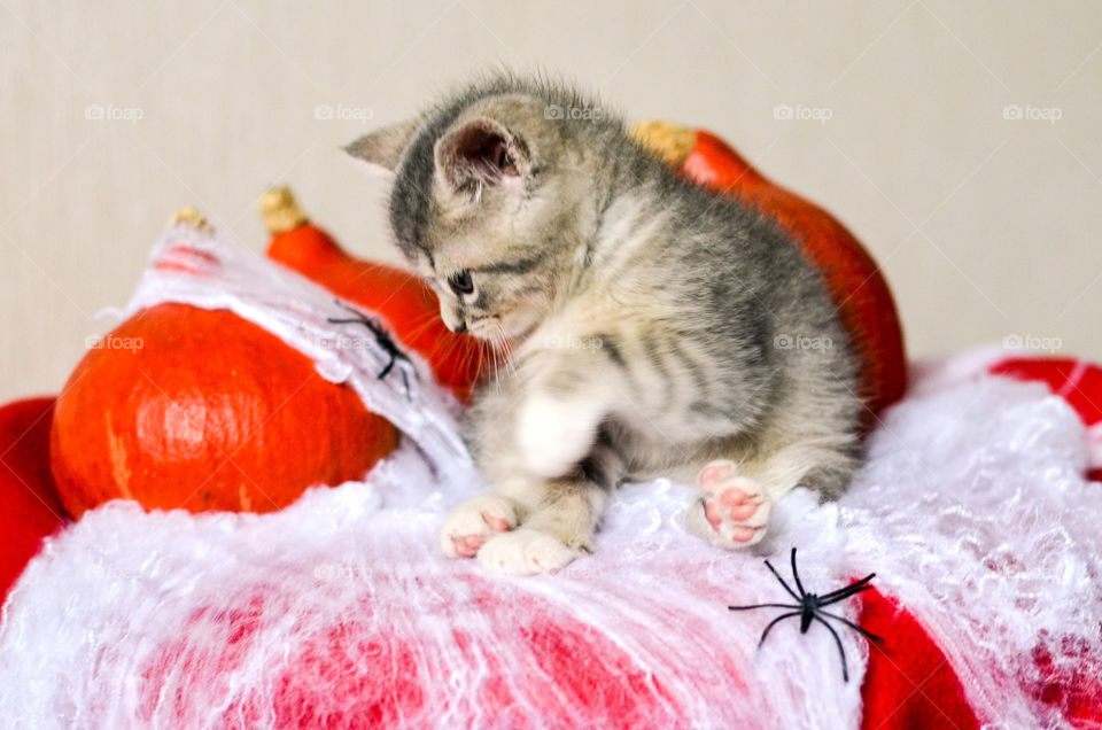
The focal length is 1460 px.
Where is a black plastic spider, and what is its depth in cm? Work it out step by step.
Location: (815, 610)
Opposite edges: (728, 606), (883, 639)
Apparent size = √((883 − 728)² + (639 − 606)²) = 158 px
True size ≈ 4.5 cm
Distance = focal length × true size ÷ apparent size = 1460 × 4.5 ÷ 158 = 41.6 cm
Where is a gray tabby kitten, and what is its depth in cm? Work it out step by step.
Location: (613, 326)
Opposite edges: (427, 109), (771, 505)
Apparent size = √((771 − 427)² + (505 − 109)²) = 525 px
True size ≈ 18.9 cm
Distance = focal length × true size ÷ apparent size = 1460 × 18.9 ÷ 525 = 52.6 cm
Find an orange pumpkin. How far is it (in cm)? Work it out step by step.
Location: (206, 418)
Opposite edges: (54, 414), (395, 428)
Apparent size = √((395 − 54)² + (428 − 414)²) = 341 px
True size ≈ 12.0 cm
Distance = focal length × true size ÷ apparent size = 1460 × 12.0 ÷ 341 = 51.4 cm
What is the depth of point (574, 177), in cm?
52.5
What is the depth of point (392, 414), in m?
0.54
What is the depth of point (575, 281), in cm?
52.8
